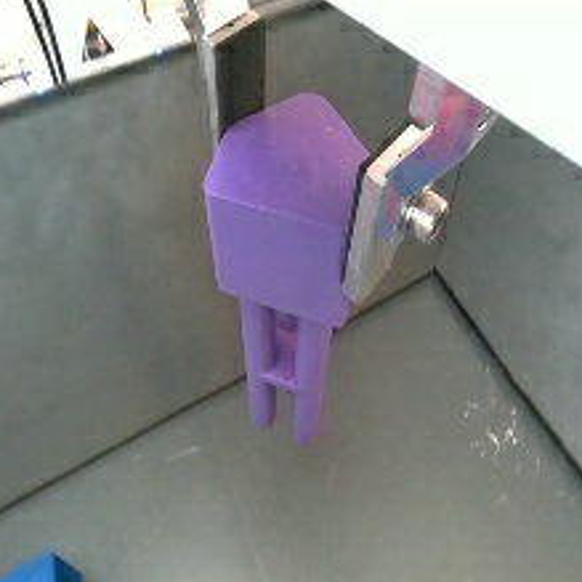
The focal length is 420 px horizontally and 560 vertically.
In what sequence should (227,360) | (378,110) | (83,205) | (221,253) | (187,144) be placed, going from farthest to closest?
(378,110) → (227,360) → (187,144) → (83,205) → (221,253)

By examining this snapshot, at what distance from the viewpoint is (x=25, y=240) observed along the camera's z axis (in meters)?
0.299

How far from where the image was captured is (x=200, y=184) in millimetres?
341

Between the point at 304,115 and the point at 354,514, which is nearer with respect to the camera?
the point at 304,115

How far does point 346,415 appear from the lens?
364 mm

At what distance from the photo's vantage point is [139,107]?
31.9 centimetres

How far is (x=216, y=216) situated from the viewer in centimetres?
15.2

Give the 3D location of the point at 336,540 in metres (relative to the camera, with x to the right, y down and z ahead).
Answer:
(0.034, 0.141, 0.315)

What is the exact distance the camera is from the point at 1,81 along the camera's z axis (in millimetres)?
512

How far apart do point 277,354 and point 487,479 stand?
21.2 cm

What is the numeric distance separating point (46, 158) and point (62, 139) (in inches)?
0.62

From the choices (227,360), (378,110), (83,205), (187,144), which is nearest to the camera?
(83,205)

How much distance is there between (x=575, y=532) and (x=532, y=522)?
0.097 feet

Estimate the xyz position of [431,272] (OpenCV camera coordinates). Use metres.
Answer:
(0.147, -0.015, 0.443)

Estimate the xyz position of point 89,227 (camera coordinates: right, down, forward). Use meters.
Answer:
(-0.157, -0.037, 0.314)

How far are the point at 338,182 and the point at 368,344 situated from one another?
0.860 ft

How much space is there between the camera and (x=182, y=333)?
1.141ft

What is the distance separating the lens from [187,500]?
326 millimetres

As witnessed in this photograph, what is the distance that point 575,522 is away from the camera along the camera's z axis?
32.7 cm

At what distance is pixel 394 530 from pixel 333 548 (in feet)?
0.159

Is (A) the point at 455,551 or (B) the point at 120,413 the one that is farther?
(B) the point at 120,413

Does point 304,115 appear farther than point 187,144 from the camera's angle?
No

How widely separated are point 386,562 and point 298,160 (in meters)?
0.251
